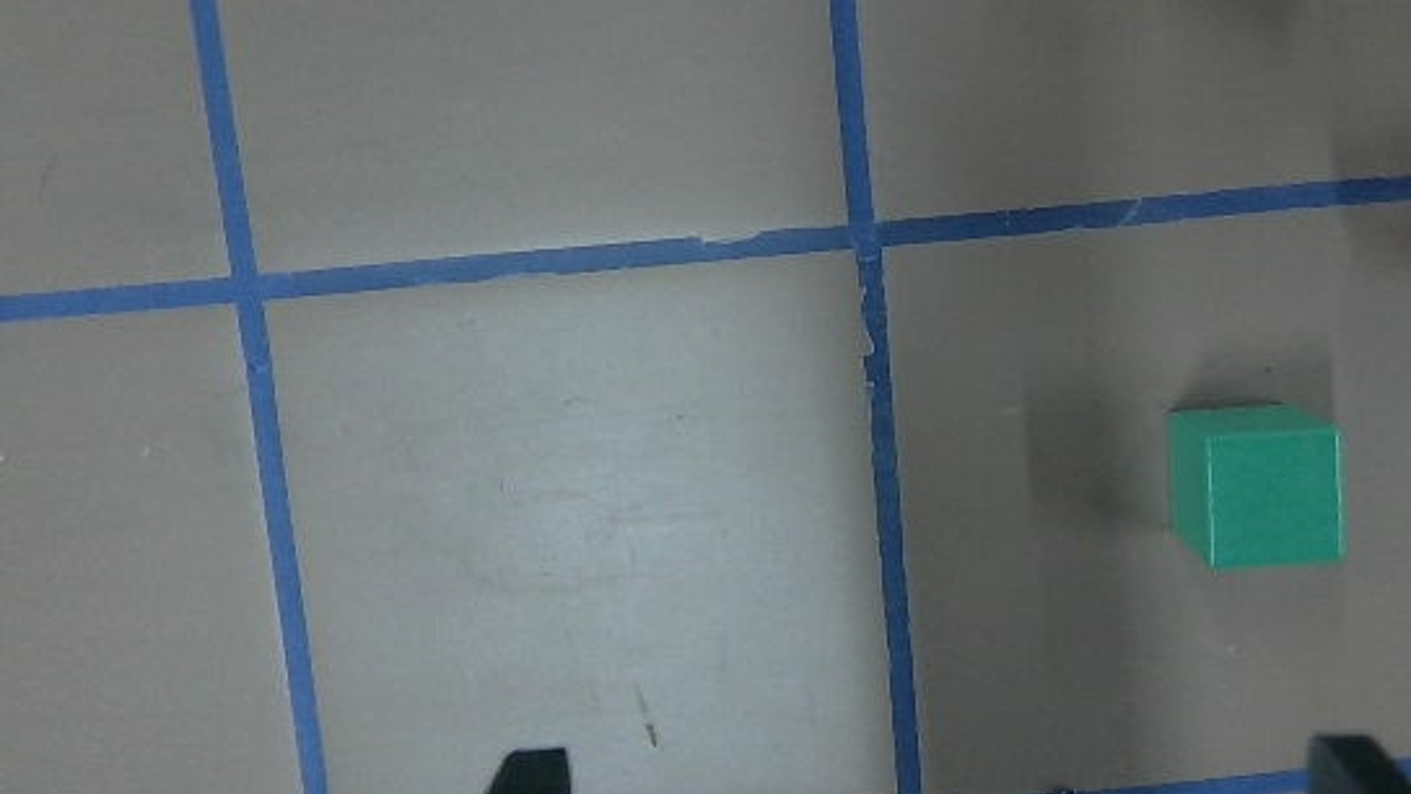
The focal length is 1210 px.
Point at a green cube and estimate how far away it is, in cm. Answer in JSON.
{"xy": [1254, 468], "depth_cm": 43.0}
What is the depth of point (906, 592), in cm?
49.3
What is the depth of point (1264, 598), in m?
0.49
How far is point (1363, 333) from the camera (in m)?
0.47
